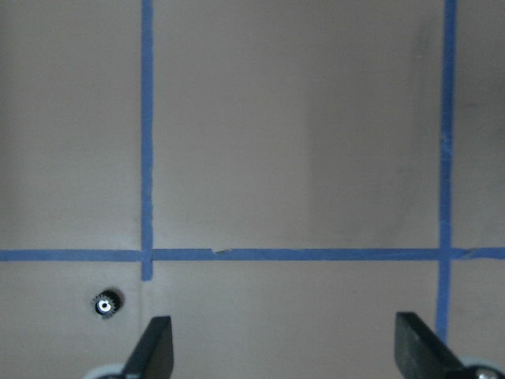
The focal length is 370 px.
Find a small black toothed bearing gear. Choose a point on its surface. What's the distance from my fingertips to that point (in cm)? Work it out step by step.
Where the fingertips would meet: at (281, 321), depth ≈ 16.0 cm
Small black toothed bearing gear: at (107, 303), depth ≈ 30.5 cm
Forward = object depth − fingertip depth = 30.5 − 16.0 = 14.5 cm
Right of the fingertips ≈ -13.3 cm
Down from the fingertips ≈ 3.7 cm
Total distance = √(forward² + right² + down²) = √(14.5² + (-13.3)² + 3.7²) = 20.0 cm
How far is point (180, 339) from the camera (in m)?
0.31
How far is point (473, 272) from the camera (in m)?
0.30
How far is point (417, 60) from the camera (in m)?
0.29
